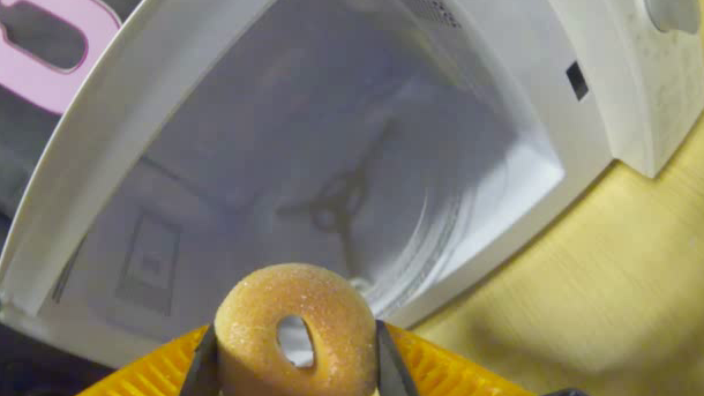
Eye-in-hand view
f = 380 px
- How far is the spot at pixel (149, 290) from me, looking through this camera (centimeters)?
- 25.0 centimeters
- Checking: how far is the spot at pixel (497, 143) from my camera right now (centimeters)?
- 23.1 centimeters
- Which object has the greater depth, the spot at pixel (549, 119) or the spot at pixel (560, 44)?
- the spot at pixel (549, 119)
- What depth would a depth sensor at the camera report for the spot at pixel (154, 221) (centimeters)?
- 32.8 centimeters
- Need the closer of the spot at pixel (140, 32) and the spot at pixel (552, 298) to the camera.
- the spot at pixel (140, 32)
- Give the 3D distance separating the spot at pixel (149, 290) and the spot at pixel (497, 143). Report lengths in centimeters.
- 28.4 centimeters
